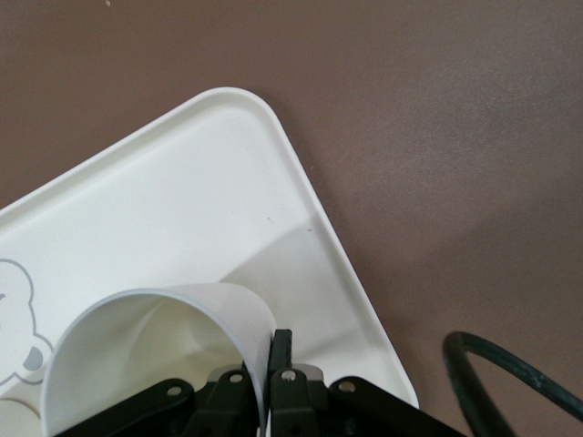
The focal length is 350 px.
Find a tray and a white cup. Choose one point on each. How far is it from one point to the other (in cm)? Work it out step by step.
Tray: at (203, 198), depth: about 20.5 cm
White cup: at (138, 339), depth: about 16.2 cm
Offset across the image: about 7.1 cm
Depth offset = 20.5 - 16.2 = 4.3 cm
Total distance = sqrt(offset across the image^2 + depth offset^2) = sqrt(7.1^2 + 4.3^2) = 8.3 cm
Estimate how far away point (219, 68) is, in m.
0.207
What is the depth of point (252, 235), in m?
0.201
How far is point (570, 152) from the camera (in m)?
0.181
